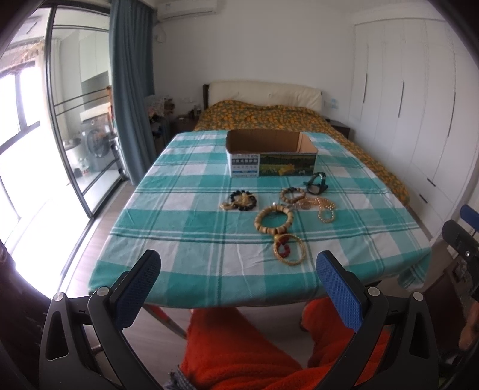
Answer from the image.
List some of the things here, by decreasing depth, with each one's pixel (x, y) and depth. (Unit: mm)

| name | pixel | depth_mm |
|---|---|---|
| bed | [228, 105] | 2145 |
| washing machine | [98, 136] | 1810 |
| cardboard box | [258, 149] | 710 |
| black wristwatch | [311, 188] | 502 |
| gold bangle | [302, 195] | 476 |
| bed | [187, 208] | 448 |
| gold bangle | [282, 229] | 367 |
| wooden bead bracelet | [279, 234] | 367 |
| gold bangle | [277, 237] | 356 |

